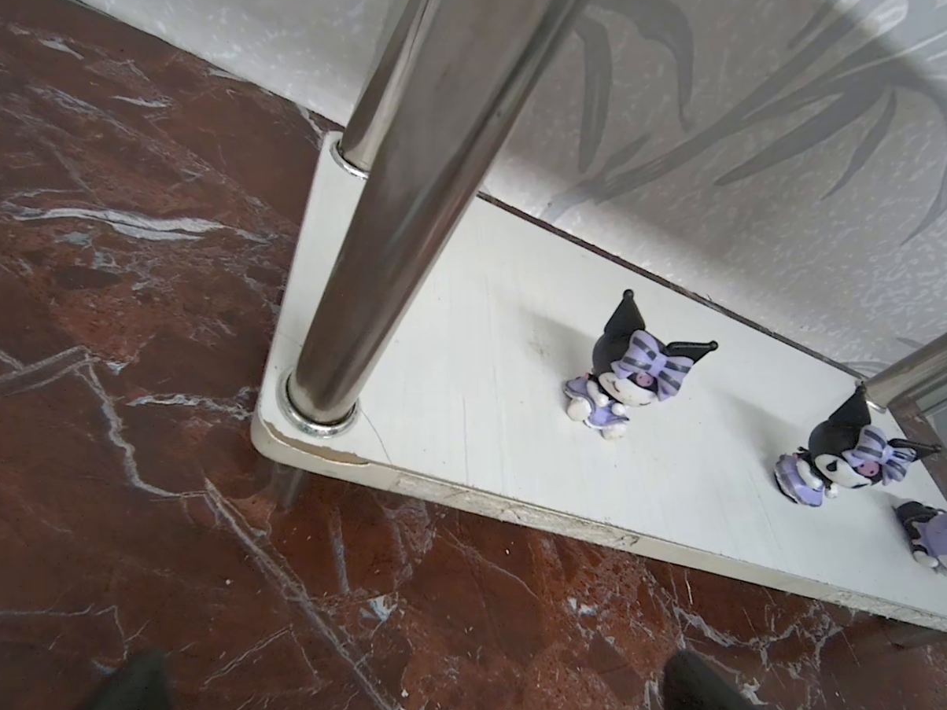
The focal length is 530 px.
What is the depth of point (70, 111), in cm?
31.6
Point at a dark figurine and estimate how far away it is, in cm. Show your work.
Location: (637, 373)
Edge pixels: (594, 348), (669, 397)
Size in pixels = sqrt((669 - 594)^2 + (397 - 348)^2) = 90 px
Physical size: about 3.8 cm
Distance = focal length * physical size / size in pixels = 530 * 3.8 / 90 = 22.4 cm
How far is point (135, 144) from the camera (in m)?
0.32
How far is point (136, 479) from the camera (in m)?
0.22
